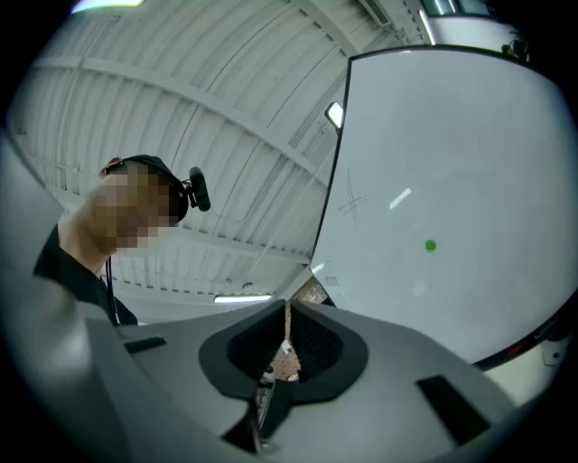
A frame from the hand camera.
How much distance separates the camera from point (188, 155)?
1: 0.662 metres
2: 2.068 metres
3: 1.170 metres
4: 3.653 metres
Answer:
3: 1.170 metres
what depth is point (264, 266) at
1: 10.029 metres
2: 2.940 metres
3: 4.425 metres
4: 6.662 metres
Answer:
2: 2.940 metres
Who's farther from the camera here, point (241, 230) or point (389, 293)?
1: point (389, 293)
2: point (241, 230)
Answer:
2: point (241, 230)
